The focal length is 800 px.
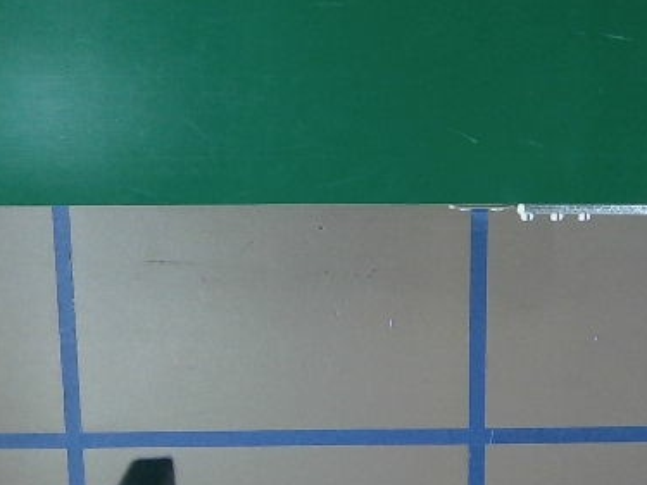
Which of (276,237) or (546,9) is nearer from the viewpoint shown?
(546,9)

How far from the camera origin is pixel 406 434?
0.496m

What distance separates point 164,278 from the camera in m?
0.481

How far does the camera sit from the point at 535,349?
1.571 ft

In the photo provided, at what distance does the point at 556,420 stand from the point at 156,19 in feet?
1.073

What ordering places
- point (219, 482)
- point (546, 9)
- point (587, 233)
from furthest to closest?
point (219, 482), point (587, 233), point (546, 9)

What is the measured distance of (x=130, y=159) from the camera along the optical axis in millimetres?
397

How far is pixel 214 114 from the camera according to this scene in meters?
0.389

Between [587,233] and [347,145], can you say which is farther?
[587,233]

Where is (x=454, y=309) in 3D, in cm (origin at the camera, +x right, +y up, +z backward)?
(7.8, -4.0, -47.6)

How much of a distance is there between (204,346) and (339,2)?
0.225 m

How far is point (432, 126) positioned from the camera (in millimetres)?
385

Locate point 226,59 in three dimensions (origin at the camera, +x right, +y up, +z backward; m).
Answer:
(-0.047, 0.089, -0.383)

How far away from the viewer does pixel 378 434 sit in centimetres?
49.7

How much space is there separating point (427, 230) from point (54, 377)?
0.242m

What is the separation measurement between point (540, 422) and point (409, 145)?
20.6cm

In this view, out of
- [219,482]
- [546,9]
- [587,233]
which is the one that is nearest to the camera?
[546,9]

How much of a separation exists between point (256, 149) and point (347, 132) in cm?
4.6

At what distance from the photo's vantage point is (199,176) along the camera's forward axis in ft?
1.302

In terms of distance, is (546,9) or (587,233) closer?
(546,9)

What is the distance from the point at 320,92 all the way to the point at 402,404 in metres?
0.208

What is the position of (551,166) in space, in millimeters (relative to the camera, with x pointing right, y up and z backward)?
(112, 37, -386)

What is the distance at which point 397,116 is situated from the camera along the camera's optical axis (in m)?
0.385
